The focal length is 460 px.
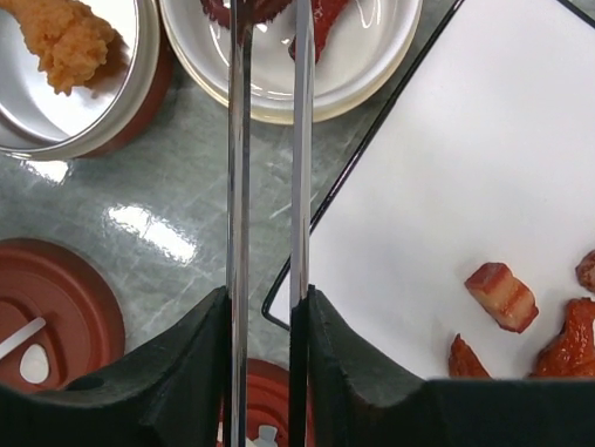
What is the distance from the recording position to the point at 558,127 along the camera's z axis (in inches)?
9.59

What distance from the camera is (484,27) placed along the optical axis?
0.757ft

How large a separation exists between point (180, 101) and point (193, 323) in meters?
0.175

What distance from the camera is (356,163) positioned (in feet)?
0.798

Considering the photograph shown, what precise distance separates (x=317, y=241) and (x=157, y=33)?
12.5cm

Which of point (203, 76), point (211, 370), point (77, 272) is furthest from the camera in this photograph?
point (77, 272)

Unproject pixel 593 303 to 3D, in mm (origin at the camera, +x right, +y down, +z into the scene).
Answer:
(160, 43, 251)

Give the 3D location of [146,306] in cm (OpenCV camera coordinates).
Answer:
(-9.0, 5.0, 27.0)

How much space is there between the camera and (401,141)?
0.243m

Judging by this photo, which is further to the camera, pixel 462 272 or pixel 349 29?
pixel 462 272

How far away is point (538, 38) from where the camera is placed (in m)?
0.233

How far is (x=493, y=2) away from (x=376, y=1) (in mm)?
56

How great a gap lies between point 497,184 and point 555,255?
0.172 ft

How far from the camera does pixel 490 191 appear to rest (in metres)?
0.250

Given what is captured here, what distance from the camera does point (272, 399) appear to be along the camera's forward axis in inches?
10.41

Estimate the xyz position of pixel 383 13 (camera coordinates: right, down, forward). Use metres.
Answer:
(0.041, -0.101, 0.226)

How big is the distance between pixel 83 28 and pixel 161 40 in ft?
0.115

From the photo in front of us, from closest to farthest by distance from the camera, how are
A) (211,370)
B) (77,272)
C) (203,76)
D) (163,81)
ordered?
(211,370), (203,76), (163,81), (77,272)

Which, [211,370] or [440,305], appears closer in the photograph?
[211,370]

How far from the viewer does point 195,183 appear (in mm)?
260

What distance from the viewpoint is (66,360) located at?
0.260 metres

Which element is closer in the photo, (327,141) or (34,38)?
(34,38)

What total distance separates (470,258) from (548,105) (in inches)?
3.47
